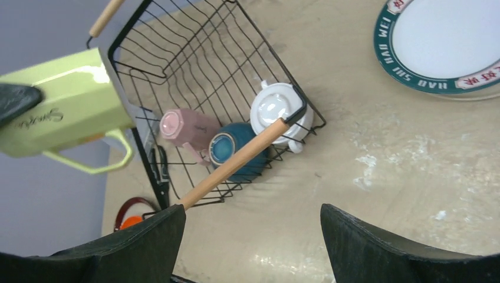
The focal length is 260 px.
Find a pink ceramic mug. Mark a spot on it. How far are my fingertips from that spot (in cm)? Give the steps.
Where the fingertips would meet: at (250, 207), depth ≈ 14.6 cm
Pink ceramic mug: at (190, 128), depth ≈ 48.2 cm
Forward = object depth − fingertip depth = 48.2 − 14.6 = 33.6 cm
Right of the fingertips ≈ -11.9 cm
Down from the fingertips ≈ -6.7 cm
Straight-line distance = √(forward² + right² + down²) = √(33.6² + (-11.9)² + (-6.7)²) = 36.3 cm
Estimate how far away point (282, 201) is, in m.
0.49
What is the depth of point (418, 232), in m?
0.38
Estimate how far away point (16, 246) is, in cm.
63.5
